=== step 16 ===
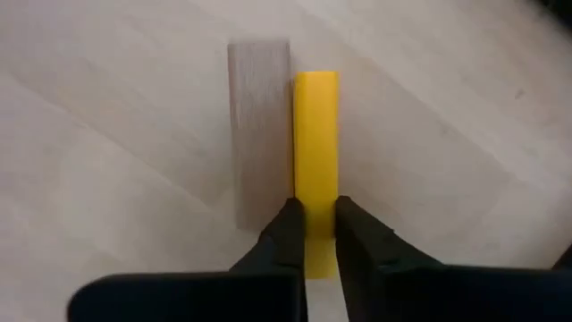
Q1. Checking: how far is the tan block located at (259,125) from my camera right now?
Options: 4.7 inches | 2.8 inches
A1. 4.7 inches

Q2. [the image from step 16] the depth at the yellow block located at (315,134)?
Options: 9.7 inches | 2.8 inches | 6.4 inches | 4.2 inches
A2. 4.2 inches

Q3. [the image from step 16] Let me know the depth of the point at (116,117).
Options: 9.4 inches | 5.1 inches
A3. 5.1 inches

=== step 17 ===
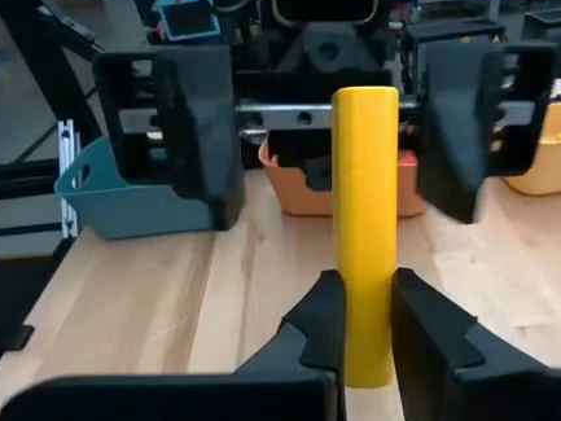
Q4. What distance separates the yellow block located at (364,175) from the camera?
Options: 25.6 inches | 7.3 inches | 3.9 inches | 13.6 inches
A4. 3.9 inches

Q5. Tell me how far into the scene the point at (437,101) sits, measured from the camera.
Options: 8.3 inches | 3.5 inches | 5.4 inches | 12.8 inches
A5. 5.4 inches

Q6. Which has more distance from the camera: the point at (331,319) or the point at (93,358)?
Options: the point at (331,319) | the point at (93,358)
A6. the point at (93,358)

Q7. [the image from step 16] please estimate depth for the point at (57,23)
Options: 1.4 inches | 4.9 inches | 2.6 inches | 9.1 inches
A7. 4.9 inches

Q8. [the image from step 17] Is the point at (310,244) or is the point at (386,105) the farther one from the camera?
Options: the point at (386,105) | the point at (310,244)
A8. the point at (310,244)

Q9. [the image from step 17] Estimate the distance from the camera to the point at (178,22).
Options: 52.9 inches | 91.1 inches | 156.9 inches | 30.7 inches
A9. 91.1 inches

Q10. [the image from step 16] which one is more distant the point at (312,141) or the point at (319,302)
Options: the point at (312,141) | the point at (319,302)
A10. the point at (319,302)

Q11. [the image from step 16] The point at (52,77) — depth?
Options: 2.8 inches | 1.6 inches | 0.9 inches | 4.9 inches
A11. 4.9 inches

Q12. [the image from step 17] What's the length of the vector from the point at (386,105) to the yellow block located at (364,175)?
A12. 0.7 inches

